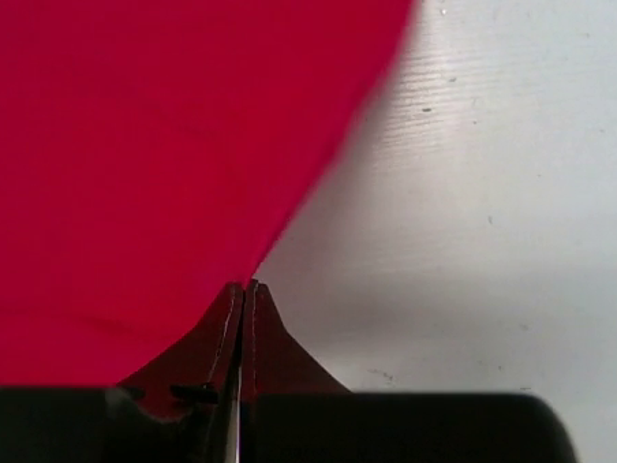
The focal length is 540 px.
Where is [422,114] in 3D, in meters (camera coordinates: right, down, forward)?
(0.066, -0.068, 0.318)

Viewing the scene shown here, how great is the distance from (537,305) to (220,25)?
24.2 centimetres

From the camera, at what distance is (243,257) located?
1.037 ft

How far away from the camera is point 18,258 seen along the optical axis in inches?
12.24

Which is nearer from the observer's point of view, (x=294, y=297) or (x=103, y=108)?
(x=103, y=108)

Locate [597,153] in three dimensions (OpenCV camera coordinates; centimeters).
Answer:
(16.1, -4.3, 30.9)

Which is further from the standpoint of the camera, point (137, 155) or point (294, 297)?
point (294, 297)

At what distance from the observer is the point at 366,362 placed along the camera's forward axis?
33.5 centimetres

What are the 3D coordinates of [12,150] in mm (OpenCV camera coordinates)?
(-178, -49, 309)

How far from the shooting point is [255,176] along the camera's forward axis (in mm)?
312

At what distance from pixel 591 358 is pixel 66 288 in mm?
312

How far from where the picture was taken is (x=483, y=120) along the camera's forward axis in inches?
12.39

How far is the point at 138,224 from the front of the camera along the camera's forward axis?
30.8 cm

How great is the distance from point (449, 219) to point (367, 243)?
0.164 feet

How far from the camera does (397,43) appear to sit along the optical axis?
0.313 metres

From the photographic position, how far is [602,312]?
316mm

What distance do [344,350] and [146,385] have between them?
268 millimetres

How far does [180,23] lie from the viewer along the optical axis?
297 mm

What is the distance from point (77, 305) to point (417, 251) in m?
0.207

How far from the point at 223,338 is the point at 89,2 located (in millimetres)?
271
